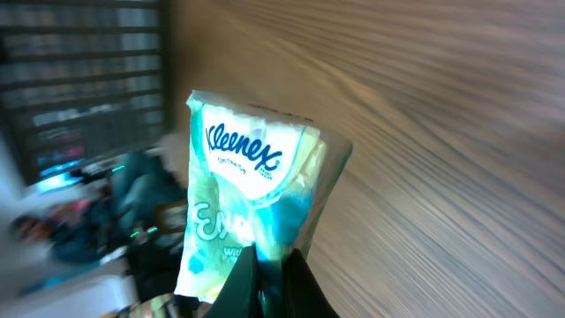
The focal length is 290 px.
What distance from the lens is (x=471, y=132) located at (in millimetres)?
165

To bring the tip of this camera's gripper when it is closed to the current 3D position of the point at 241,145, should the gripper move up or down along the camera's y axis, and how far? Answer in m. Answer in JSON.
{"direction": "up", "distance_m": 0.039}

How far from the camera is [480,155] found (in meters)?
0.164

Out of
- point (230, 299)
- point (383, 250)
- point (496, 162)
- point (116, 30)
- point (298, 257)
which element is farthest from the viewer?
point (116, 30)

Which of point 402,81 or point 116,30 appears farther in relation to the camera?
point 116,30

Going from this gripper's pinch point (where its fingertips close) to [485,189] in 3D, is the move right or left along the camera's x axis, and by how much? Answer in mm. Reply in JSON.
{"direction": "right", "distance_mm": 120}

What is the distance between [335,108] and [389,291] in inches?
6.38

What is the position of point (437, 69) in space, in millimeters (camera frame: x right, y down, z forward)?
(95, -53, 172)

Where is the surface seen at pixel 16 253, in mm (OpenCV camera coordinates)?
(-2175, 788, 2342)

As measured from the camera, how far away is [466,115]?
165 millimetres

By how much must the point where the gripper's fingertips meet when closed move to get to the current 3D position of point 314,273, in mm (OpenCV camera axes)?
(40, 97, 231)

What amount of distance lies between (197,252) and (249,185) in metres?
0.039

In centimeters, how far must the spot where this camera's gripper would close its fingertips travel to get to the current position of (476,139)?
14.0

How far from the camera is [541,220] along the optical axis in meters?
0.148

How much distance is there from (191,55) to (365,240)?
0.385 m

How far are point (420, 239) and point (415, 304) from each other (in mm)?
59

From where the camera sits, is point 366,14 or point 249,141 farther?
point 366,14

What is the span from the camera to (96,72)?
446 mm

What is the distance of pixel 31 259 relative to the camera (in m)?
2.397

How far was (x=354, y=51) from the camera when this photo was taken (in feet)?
0.707

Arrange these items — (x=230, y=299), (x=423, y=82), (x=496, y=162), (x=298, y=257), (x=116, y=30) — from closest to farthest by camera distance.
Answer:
(x=230, y=299), (x=298, y=257), (x=496, y=162), (x=423, y=82), (x=116, y=30)

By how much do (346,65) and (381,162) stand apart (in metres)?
0.080

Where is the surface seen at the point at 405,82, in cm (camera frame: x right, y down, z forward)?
(8.3, -5.0, 18.9)

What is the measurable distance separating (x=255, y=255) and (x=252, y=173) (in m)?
0.024

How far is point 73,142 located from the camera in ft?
1.570

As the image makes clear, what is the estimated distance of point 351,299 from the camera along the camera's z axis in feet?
0.932

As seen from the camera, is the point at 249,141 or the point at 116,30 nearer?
the point at 249,141
